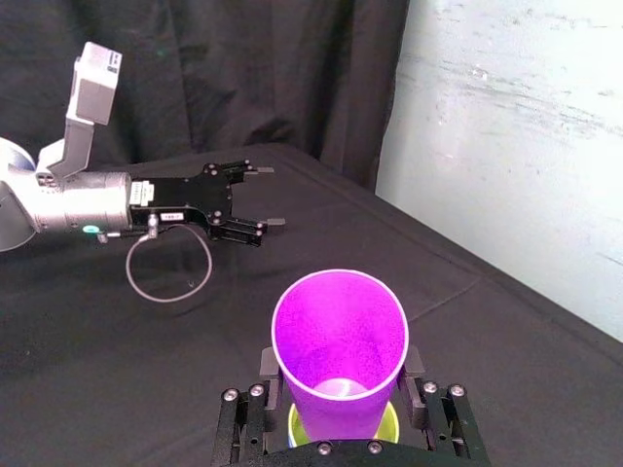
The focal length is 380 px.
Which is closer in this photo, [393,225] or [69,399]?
[69,399]

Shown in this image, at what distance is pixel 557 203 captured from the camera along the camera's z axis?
68.4 cm

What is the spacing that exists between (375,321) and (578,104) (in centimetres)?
64.4

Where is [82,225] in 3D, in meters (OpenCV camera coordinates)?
(-0.216, -0.013, 0.353)

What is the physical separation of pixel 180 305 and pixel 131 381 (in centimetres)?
10.4

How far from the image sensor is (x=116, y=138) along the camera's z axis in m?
0.752

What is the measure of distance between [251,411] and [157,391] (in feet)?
0.763

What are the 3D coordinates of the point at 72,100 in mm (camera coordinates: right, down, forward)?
(-174, -100, 272)

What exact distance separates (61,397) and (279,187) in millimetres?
463

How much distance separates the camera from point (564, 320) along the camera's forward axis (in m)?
0.434

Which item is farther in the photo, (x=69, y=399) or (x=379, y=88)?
(x=379, y=88)

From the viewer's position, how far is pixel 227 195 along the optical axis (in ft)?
1.295

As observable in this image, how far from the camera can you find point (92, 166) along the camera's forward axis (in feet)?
2.479

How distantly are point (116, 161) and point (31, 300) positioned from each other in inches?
16.46

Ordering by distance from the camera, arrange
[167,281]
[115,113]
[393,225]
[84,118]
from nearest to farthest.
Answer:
[84,118] < [167,281] < [393,225] < [115,113]

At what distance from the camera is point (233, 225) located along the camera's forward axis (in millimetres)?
379

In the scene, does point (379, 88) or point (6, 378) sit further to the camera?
point (379, 88)

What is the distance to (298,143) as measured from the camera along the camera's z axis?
35.59 inches

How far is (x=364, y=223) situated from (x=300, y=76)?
41.0 cm

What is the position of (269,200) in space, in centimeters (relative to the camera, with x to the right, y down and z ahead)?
(-7.8, -6.6, 65.1)

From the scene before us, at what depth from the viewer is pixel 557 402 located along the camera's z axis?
0.345m

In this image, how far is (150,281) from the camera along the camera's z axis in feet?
1.513

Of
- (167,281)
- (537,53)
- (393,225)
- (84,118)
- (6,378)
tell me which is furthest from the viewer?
(537,53)
